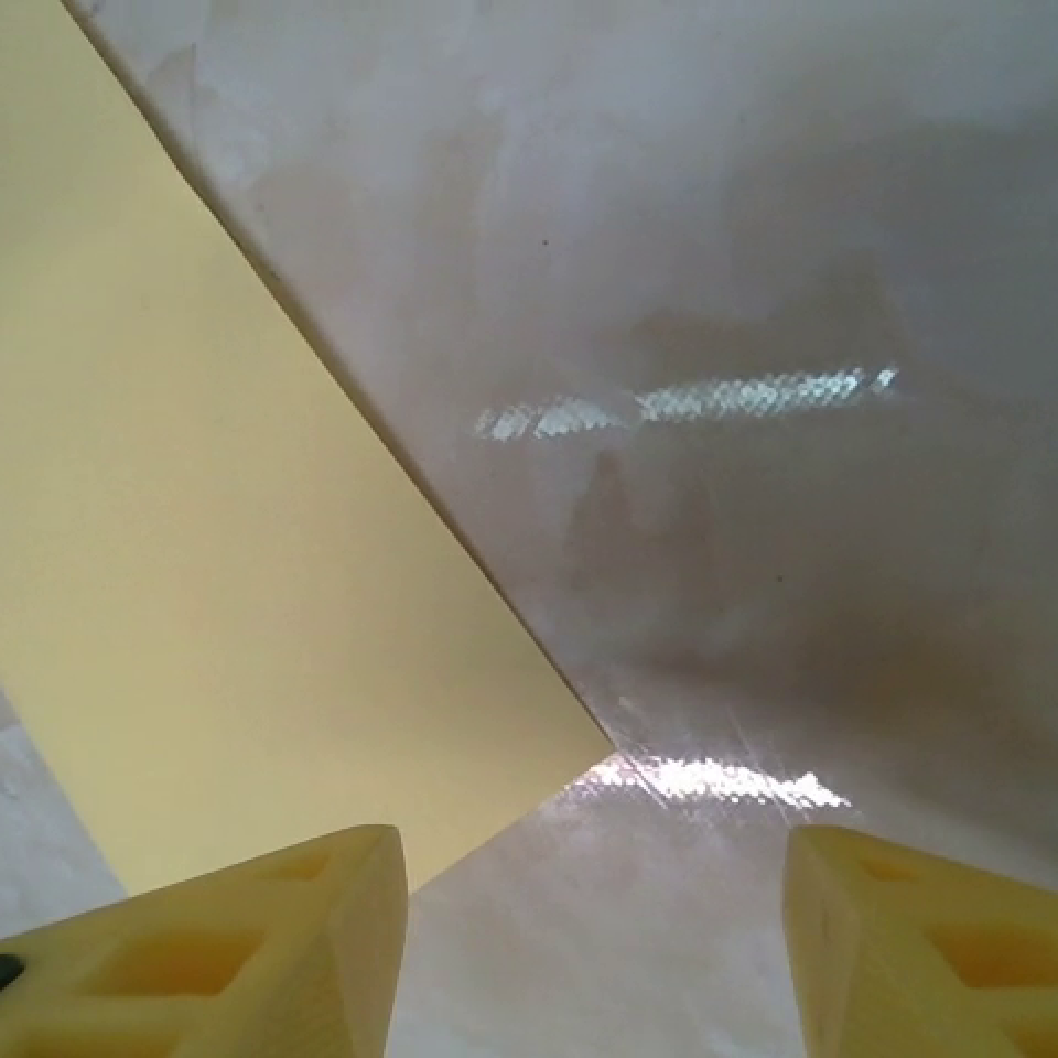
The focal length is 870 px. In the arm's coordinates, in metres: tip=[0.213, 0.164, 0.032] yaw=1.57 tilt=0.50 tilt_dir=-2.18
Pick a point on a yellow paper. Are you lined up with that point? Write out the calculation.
Yellow paper: pixel (245, 644)
Spot straight below the gripper: (669, 776)
Gap right in the image ≈ -0.074 m
Gap up in the image ≈ 0.010 m
Image right, in the arm's axes = (cos(yaw), sin(yaw)) = (cos(1.57), sin(1.57)) = (0.001, 1.000)
Image up, in the arm's axes = (-sin(yaw), cos(yaw)) = (-1.000, 0.001)
Move = gap right × image right + gap up × image up = -0.074 × (0.001, 1.000) + 0.010 × (-1.000, 0.001) = (-0.010, -0.074) m
Target = tip + move = (0.213, 0.164) + (-0.010, -0.074) = (0.203, 0.090) m
Length of the move = √((-0.010)² + (-0.074)²) = 0.075 m
Lined up (within 0.02 m)? 0.075 ≥ 0.02, so no
